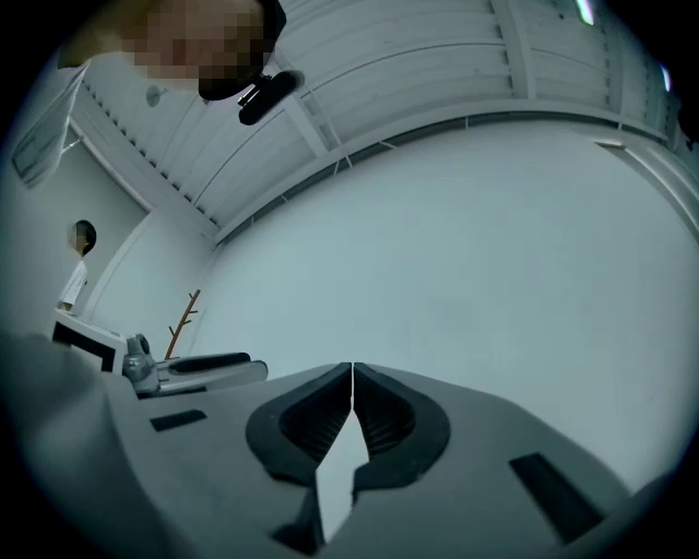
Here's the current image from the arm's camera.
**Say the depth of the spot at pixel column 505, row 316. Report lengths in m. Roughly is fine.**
approx. 0.31 metres

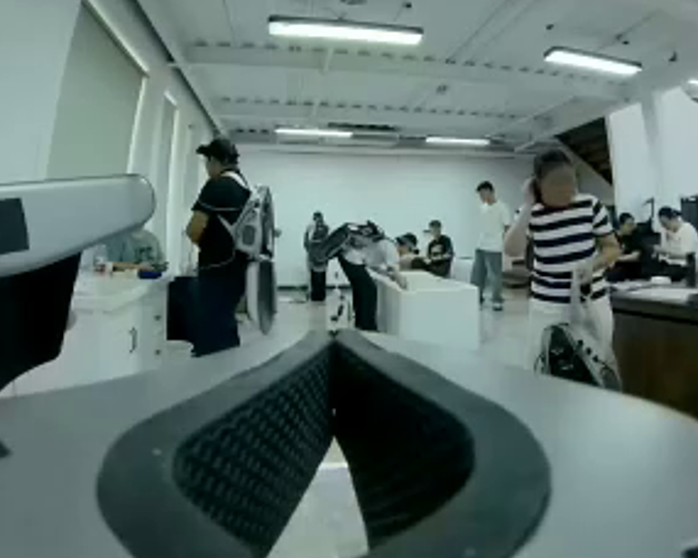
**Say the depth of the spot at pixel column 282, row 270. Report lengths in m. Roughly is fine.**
approx. 5.39 metres

